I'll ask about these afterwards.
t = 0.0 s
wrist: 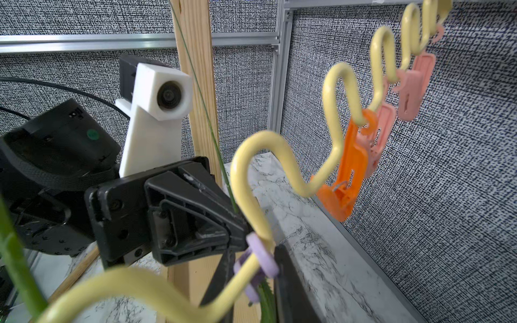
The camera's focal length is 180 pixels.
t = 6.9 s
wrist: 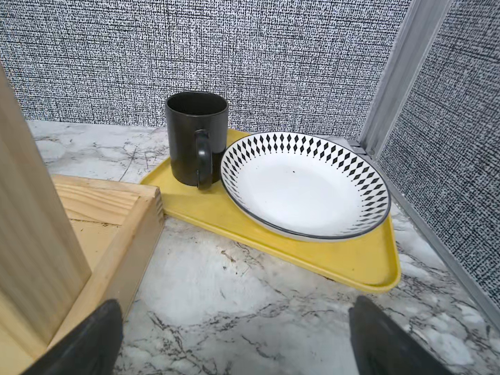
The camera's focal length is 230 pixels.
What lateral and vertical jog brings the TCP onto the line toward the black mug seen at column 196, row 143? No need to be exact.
4 cm to the left and 1 cm up should do it.
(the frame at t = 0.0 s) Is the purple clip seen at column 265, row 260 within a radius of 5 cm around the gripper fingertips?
yep
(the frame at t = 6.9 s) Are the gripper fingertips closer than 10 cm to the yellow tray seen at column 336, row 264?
nope
